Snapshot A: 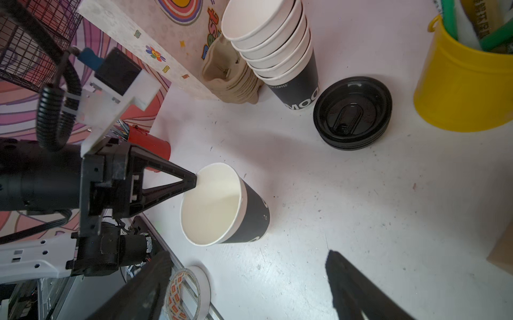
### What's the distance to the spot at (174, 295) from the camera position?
Around 35.4 centimetres.

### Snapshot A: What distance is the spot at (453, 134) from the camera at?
Around 21.4 centimetres.

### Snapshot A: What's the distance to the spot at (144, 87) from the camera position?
Around 16.8 centimetres.

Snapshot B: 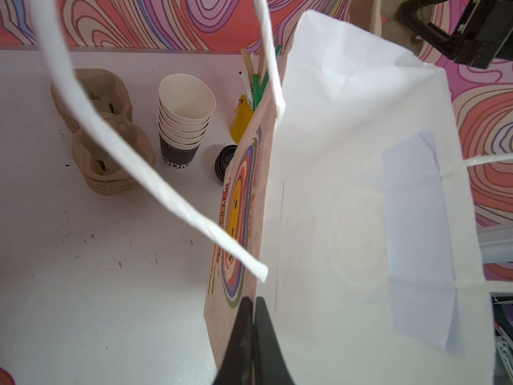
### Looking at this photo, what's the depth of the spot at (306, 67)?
Around 15.3 centimetres.

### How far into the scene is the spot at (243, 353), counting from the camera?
Around 6.5 centimetres.

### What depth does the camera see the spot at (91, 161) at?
Around 32.4 centimetres.

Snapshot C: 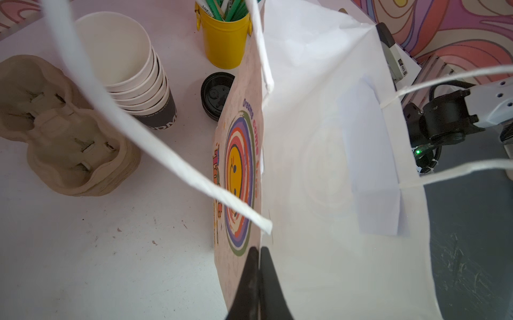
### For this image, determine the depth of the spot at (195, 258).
Around 32.7 centimetres.

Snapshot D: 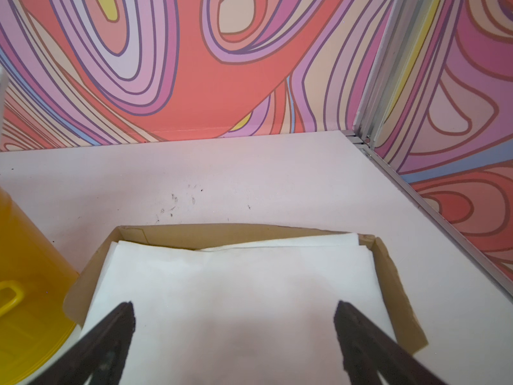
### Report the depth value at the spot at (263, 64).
Around 38.8 centimetres.

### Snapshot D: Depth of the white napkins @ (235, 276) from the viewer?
Around 16.0 centimetres.

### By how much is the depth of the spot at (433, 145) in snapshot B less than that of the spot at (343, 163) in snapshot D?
17.8 centimetres.

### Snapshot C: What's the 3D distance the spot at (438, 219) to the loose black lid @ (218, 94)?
Around 58.5 centimetres.

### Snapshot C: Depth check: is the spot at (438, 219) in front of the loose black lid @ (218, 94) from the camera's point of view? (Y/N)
N.

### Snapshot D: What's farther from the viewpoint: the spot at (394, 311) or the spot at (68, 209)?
The spot at (68, 209).

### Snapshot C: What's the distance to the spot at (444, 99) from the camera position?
Around 33.6 centimetres.

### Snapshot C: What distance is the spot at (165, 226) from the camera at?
Around 32.9 centimetres.

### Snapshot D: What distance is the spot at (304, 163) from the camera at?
Around 35.8 centimetres.

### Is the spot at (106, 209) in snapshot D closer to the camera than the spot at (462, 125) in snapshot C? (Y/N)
Y.

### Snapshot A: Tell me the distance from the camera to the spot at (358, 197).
Around 24.7 centimetres.

